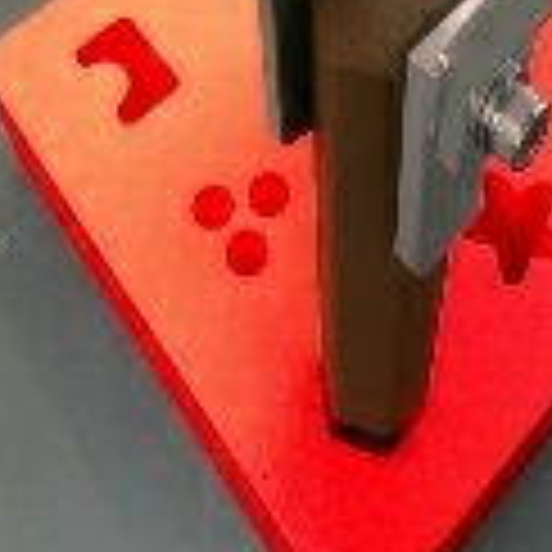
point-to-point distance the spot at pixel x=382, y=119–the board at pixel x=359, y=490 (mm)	101
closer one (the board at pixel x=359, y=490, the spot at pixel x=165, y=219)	board at pixel x=359, y=490
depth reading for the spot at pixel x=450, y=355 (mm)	226
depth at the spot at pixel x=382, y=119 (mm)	139
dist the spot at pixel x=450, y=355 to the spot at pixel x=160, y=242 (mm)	104
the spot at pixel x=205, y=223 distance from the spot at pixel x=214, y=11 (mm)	75
